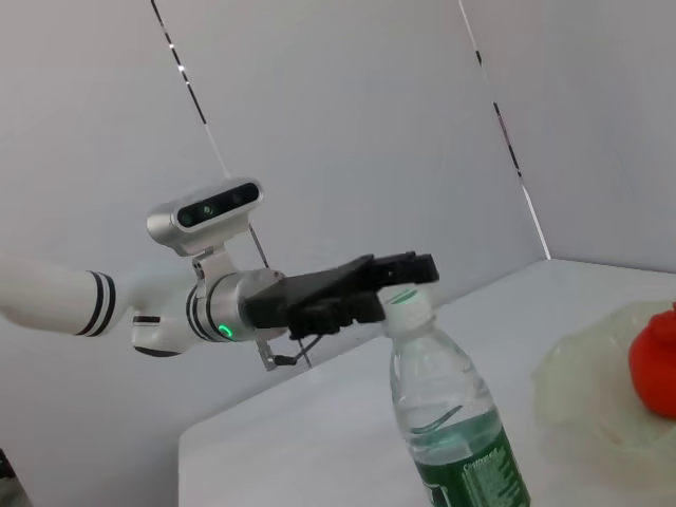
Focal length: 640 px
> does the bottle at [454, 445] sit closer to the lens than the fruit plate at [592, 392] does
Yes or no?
yes
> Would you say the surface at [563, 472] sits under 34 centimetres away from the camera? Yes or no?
no
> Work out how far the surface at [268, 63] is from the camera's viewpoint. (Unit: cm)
Looks like 87.3 centimetres.
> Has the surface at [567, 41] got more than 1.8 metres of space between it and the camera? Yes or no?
no
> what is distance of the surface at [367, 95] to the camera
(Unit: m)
The camera is 0.907 metres from the surface at [367, 95].
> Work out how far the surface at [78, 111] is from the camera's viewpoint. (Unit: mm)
About 826 millimetres.
